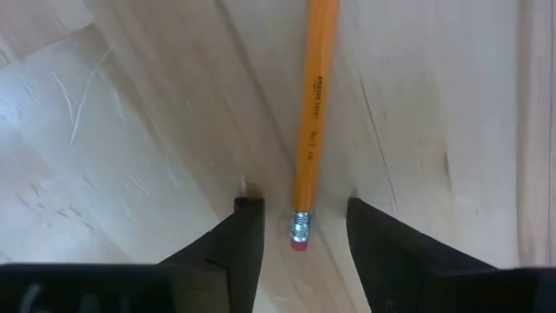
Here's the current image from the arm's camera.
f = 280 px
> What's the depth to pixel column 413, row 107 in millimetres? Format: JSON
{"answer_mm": 75}
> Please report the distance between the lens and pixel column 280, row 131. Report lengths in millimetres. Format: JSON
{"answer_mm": 76}
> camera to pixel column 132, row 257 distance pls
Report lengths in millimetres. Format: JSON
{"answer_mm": 93}
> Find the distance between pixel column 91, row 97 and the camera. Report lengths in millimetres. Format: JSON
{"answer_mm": 69}
